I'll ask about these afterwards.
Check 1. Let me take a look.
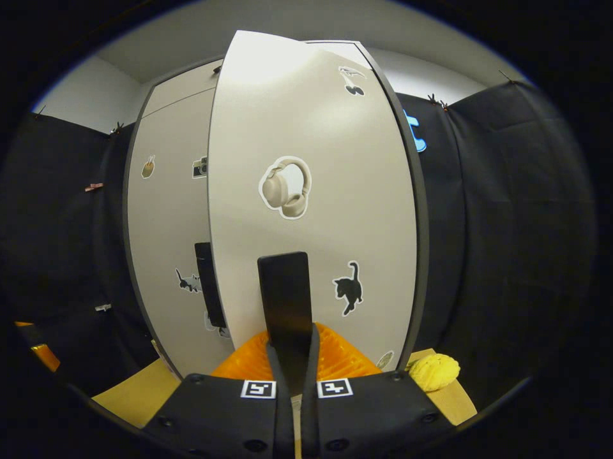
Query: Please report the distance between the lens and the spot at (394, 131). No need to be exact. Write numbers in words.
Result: twenty-one centimetres
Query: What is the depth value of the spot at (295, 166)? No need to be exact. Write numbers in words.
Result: fifteen centimetres
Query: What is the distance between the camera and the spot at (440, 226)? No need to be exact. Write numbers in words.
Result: sixty-nine centimetres
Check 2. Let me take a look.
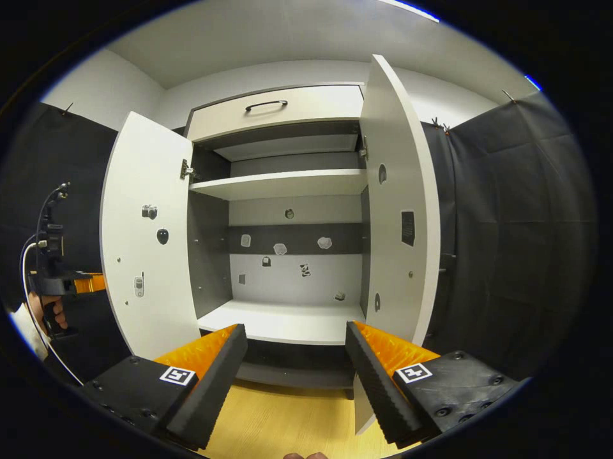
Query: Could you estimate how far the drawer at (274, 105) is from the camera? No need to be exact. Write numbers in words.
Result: forty-two centimetres
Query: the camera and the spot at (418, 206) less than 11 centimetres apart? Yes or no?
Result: no
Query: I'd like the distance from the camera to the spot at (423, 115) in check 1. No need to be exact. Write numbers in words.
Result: sixty-nine centimetres
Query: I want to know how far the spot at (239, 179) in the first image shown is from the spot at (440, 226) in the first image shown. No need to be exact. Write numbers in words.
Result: eighty centimetres
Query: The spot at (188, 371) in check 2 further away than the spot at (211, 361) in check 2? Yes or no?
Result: no
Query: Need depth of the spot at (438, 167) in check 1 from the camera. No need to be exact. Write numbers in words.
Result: sixty-nine centimetres
